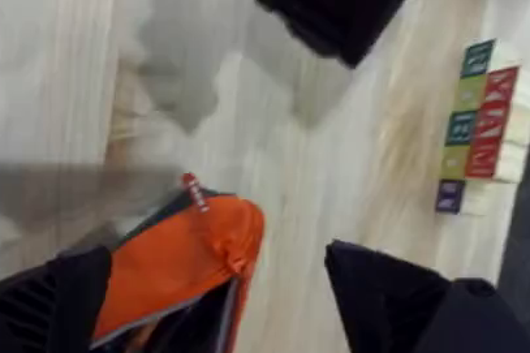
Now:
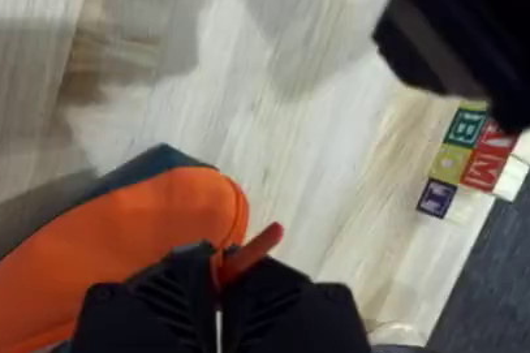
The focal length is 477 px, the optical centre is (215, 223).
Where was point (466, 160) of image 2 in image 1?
[467, 155]
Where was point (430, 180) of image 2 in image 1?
[441, 181]
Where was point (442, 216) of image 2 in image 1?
[457, 211]
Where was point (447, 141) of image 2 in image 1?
[448, 143]
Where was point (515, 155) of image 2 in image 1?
[507, 140]
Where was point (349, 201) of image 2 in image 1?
[367, 211]
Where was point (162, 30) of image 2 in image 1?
[175, 98]
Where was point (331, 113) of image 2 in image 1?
[331, 138]
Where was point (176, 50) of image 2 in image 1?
[189, 111]
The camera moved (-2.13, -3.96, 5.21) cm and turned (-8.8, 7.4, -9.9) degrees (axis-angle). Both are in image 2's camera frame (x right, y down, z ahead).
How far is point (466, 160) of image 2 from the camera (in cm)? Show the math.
Same point in image 1: (467, 155)
Lens distortion: small
With the camera's turn undone = (467, 155) rotated by (8.8, -7.4, 9.9) degrees = (412, 123)
Shift in x = 412 - 466 = -54 px
Pixels from centre = 412 - 215 = 197 px
Depth = (focal length · move right - pixels from centre · move ahead) / shift = (477 · (-2.13) - 197 · 5.21) / (-54) = (-1016.01 - 1026.37) / (-54) = -2042.38 / (-54) = 37.8 cm
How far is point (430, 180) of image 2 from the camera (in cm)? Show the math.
Same point in image 1: (441, 181)
Lens distortion: small
With the camera's turn undone = (441, 181) rotated by (8.8, -7.4, 9.9) degrees = (383, 144)
Shift in x = 383 - 430 = -47 px
Pixels from centre = 383 - 215 = 168 px
Depth = (focal length · move right - pixels from centre · move ahead) / shift = (477 · (-2.13) - 168 · 5.21) / (-47) = (-1016.01 - 875.28) / (-47) = -1891.29 / (-47) = 40.2 cm
